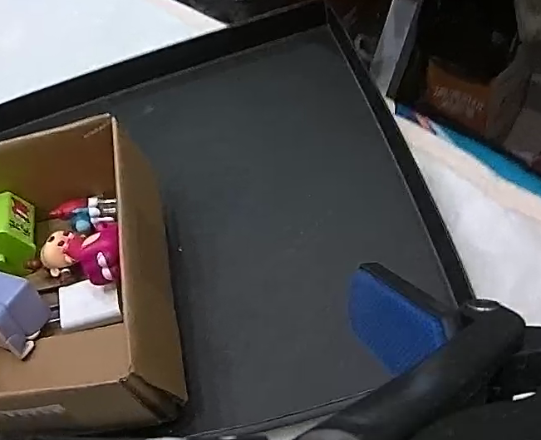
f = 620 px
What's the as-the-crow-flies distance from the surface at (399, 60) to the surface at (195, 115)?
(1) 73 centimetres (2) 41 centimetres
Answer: (2) 41 centimetres
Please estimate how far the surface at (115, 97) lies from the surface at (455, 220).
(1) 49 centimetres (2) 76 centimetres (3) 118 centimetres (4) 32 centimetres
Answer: (4) 32 centimetres
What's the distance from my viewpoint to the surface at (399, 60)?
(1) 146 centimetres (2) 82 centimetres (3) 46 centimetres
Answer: (2) 82 centimetres
